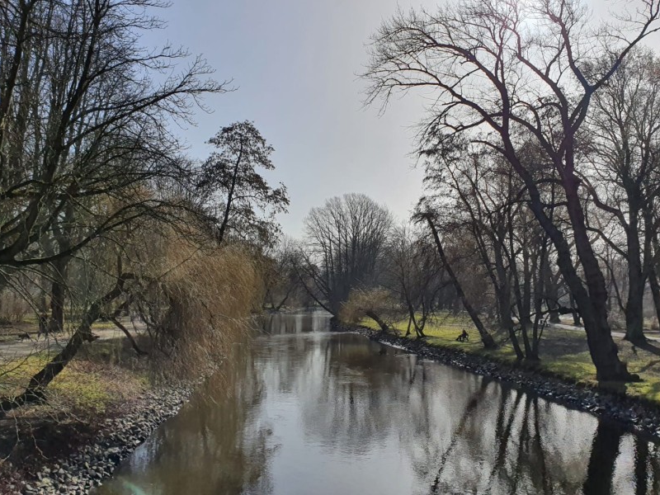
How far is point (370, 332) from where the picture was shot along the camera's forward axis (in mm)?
40502

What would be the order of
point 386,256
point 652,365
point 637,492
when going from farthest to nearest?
point 386,256, point 652,365, point 637,492

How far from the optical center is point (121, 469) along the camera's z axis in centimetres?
1001

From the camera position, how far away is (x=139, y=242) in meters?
11.0

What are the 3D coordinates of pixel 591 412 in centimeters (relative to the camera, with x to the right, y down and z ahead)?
(708, 448, 1409)

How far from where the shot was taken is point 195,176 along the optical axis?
974cm

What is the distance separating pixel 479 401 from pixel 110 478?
36.5 ft

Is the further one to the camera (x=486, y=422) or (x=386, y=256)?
(x=386, y=256)

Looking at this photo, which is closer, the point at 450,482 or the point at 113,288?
the point at 450,482

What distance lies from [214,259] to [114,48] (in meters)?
6.85

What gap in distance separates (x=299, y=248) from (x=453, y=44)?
152ft

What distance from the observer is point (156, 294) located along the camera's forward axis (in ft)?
39.4

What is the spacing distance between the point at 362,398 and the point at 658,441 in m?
8.30

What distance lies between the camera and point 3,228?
8.52 meters

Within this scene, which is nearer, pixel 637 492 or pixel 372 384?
pixel 637 492

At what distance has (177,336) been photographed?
1230 cm

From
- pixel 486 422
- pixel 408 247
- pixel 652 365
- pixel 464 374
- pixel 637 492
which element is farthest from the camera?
pixel 408 247

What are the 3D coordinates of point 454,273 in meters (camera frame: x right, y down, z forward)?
(6.87, 1.43, 28.62)

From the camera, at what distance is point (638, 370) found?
52.8 ft

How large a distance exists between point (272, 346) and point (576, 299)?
18.5 m

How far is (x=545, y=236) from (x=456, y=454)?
13.6 metres

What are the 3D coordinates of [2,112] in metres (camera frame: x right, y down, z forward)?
(-4.50, -1.85, 7.21)

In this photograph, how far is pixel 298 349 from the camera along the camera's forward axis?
95.4 ft
